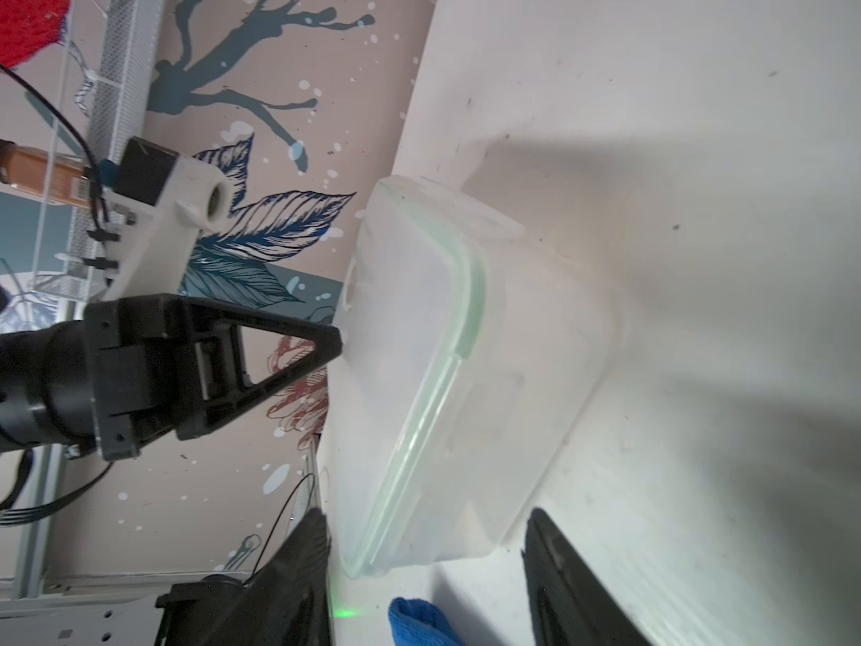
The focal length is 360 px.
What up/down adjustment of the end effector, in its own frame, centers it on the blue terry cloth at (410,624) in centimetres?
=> down: 13.6 cm
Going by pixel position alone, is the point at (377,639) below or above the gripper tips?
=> below
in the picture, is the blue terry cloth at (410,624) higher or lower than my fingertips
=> lower
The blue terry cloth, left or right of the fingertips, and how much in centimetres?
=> left: 0.6 cm
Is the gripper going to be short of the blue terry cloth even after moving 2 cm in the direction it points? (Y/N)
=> Y
